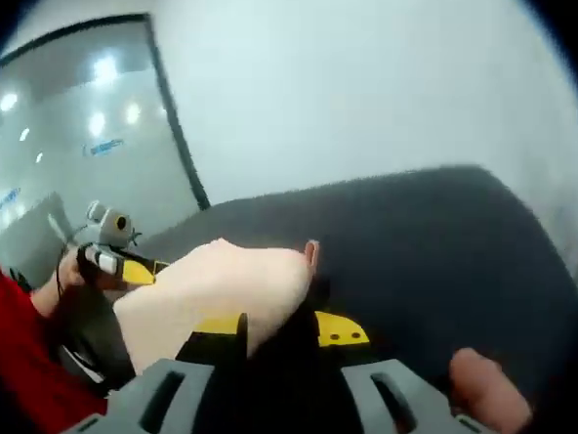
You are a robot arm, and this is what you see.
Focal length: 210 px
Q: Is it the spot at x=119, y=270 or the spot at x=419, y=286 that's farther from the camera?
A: The spot at x=119, y=270.
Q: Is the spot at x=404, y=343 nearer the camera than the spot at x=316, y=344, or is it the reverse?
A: The spot at x=316, y=344 is nearer.
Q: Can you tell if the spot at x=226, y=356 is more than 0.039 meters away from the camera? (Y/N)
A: Y
